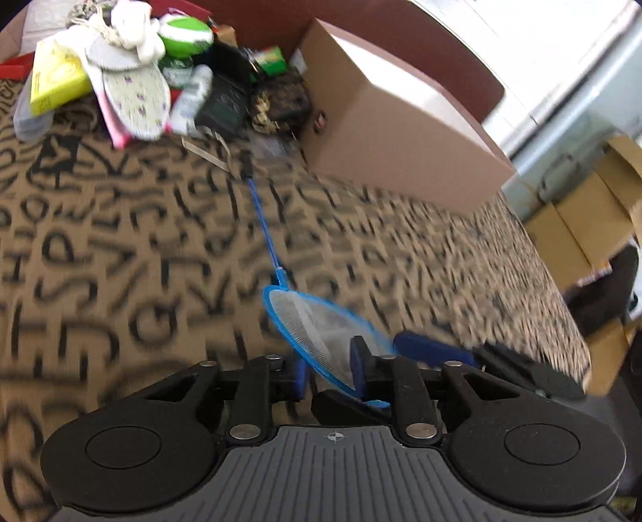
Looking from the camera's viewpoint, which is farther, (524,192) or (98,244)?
(524,192)

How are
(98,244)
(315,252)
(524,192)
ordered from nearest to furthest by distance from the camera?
1. (98,244)
2. (315,252)
3. (524,192)

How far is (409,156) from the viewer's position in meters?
0.310

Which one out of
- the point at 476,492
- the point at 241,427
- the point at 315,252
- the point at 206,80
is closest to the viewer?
the point at 476,492

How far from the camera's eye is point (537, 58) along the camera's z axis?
48.7 centimetres

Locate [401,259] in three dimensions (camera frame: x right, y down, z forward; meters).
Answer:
(0.068, -0.013, 0.294)

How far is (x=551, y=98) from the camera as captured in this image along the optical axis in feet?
1.974

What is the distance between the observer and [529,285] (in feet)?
1.528

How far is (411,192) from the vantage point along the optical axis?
371 millimetres

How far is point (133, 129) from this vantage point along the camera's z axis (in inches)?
6.90

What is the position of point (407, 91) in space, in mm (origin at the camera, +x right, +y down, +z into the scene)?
(145, -352, 494)

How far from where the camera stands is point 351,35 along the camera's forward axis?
37.5 centimetres

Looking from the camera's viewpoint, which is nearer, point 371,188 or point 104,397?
point 104,397

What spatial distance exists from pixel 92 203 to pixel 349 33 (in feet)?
1.476

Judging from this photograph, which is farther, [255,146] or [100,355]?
[255,146]

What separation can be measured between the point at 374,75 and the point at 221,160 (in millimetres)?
372

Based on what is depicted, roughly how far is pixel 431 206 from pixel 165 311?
36.8 centimetres

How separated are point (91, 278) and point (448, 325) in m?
0.292

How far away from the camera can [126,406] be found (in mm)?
59

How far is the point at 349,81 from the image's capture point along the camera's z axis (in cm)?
24.5

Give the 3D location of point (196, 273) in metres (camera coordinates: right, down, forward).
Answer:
(-0.085, 0.000, 0.173)

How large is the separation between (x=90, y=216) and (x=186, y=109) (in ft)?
0.538

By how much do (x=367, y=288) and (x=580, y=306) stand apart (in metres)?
2.153
